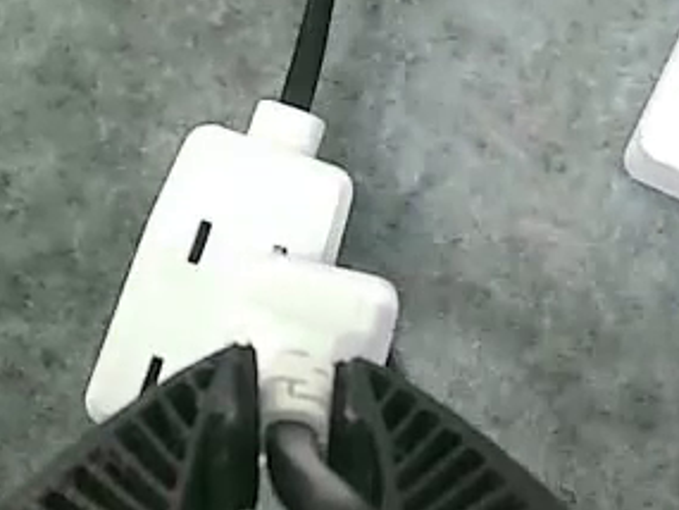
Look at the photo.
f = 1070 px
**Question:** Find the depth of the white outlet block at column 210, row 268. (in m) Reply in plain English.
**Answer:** Seen from the camera, the white outlet block at column 210, row 268 lies at a depth of 0.157 meters.

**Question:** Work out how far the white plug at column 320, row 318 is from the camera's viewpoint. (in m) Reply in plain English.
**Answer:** The distance from the camera to the white plug at column 320, row 318 is 0.147 meters.

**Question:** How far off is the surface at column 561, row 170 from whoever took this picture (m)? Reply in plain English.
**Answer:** The surface at column 561, row 170 appears at a camera distance of 0.181 meters.

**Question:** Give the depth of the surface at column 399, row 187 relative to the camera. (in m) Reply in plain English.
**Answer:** Relative to the camera, the surface at column 399, row 187 sits at a depth of 0.183 meters.

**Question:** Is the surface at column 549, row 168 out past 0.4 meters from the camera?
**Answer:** No

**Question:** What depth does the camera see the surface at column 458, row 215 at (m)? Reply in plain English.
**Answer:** The camera sees the surface at column 458, row 215 at a depth of 0.181 meters.

